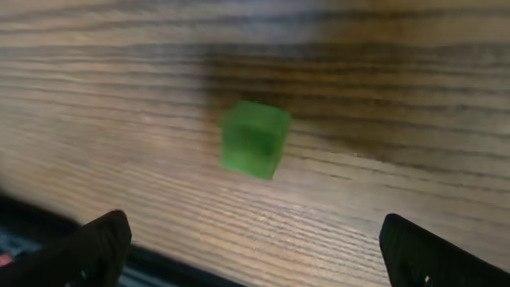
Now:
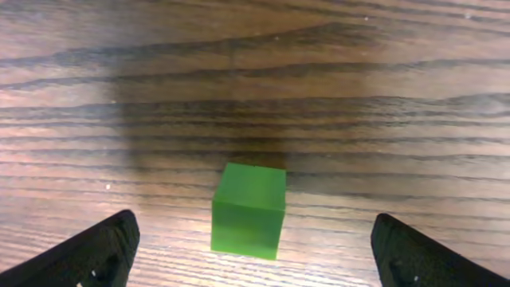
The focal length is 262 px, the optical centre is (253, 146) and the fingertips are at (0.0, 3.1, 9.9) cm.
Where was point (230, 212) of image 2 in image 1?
[235, 132]
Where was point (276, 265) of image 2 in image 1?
[278, 204]
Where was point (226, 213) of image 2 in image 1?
[232, 133]
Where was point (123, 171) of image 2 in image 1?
[158, 105]
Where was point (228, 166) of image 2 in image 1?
[239, 102]
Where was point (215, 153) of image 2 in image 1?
[230, 92]
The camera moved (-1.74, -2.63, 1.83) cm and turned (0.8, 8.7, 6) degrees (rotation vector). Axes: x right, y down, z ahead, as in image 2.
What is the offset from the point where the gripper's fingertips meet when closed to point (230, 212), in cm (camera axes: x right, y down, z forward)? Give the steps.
Match in image 1: (235, 132)
Lens distortion: small
With the camera's turn undone = (235, 132) rotated by (-0.8, -8.7, -6) degrees = (193, 140)
Disparity in y = 140 - 212 = -72 px
Pixels from centre = 140 - 146 = -6 px
Depth = (focal length * move down - pixels from centre * move ahead) / disparity = (262 * (-2.63) - (-6) * 1.83) / (-72) = (-689.06 - (-10.98)) / (-72) = -678.08 / (-72) = 9.4 cm
Right of the camera = (x - centre x) * depth / focal length = (230 - 253) * 9.4 / 262 = -0.8 cm
Down from the camera = (y - centre y) * depth / focal length = (212 - 146) * 9.4 / 262 = 2.4 cm
From the fingertips = (right, down, depth) - fingertips = (-0.8, 2.4, 9.4) - (0.0, 3.1, 9.9) = (-0.8, -0.7, -0.5) cm
Would the fingertips close on that exact spot? yes
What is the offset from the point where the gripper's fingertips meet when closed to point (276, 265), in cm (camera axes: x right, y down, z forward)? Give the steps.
Match in image 1: (278, 204)
Lens distortion: small
With the camera's turn undone = (278, 204) rotated by (-0.8, -8.7, -6) degrees = (244, 207)
Disparity in y = 207 - 265 = -58 px
Pixels from centre = 207 - 146 = 61 px
Depth = (focal length * move down - pixels from centre * move ahead) / disparity = (262 * (-2.63) - 61 * 1.83) / (-58) = (-689.06 - 111.63) / (-58) = -800.69 / (-58) = 13.8 cm
Right of the camera = (x - centre x) * depth / focal length = (276 - 253) * 13.8 / 262 = 1.2 cm
Down from the camera = (y - centre y) * depth / focal length = (265 - 146) * 13.8 / 262 = 6.3 cm
From the fingertips = (right, down, depth) - fingertips = (1.2, 6.3, 13.8) - (0.0, 3.1, 9.9) = (1.2, 3.2, 3.9) cm
Would the fingertips close on that exact spot? no
